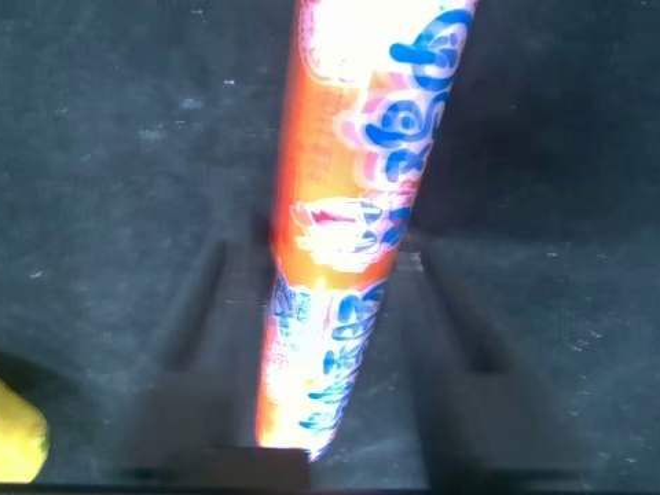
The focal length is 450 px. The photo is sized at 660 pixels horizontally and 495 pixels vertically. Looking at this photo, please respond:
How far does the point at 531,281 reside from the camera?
0.142 metres

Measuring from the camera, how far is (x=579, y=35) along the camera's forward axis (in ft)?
0.329

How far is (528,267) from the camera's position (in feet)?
0.453

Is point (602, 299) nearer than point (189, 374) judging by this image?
No

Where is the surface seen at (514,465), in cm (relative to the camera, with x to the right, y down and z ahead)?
(2.8, 3.3, 7.0)

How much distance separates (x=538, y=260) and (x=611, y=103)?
46 millimetres

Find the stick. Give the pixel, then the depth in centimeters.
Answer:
[365,235], 9.6 centimeters

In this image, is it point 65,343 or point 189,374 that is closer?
point 189,374

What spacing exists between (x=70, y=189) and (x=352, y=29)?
0.253 ft

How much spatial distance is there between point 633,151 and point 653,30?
29mm

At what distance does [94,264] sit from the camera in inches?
4.67

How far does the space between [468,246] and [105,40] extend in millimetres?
104

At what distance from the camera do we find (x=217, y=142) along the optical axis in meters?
0.103

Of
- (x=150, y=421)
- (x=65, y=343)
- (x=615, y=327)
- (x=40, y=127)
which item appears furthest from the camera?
(x=615, y=327)

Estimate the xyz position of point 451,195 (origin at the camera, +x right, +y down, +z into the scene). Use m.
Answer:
(0.031, -0.013, 0.120)

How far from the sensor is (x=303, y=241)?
0.326ft

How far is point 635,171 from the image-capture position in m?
0.123

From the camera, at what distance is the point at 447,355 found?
88 mm
